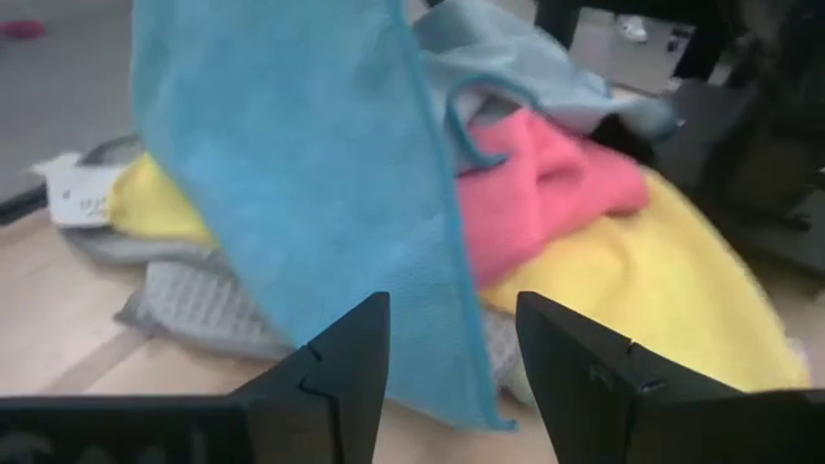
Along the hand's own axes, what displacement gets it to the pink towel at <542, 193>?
Right: 4.8 cm, up: 0.6 cm and forward: 8.8 cm
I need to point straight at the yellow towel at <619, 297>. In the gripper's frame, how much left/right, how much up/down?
Right: 8.4 cm and down: 3.8 cm
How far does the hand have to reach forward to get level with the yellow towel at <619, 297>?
7.3 cm
